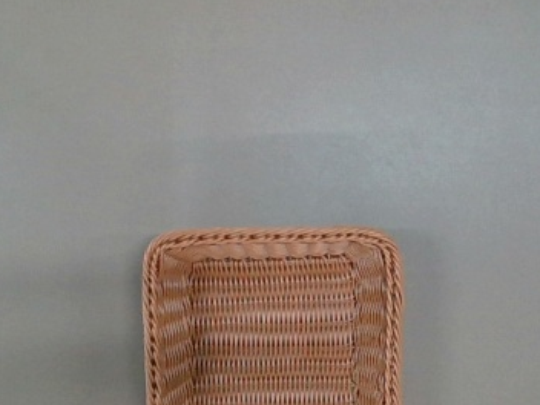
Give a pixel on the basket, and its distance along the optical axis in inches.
x=273, y=396, 24.1 inches
